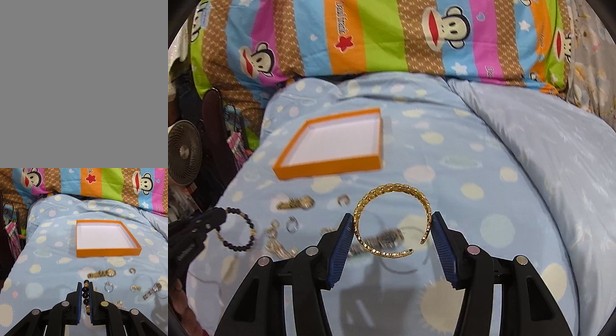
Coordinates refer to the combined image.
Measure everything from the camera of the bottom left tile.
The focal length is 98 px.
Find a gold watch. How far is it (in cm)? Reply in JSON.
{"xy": [101, 273], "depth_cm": 24.0}
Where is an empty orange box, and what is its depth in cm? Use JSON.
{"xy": [107, 253], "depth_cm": 27.3}
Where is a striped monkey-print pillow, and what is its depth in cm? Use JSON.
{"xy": [93, 177], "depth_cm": 44.3}
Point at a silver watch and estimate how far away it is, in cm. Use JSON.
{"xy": [152, 291], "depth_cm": 19.2}
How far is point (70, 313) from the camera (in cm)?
6.9
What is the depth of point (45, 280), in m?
0.225
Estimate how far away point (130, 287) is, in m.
0.210
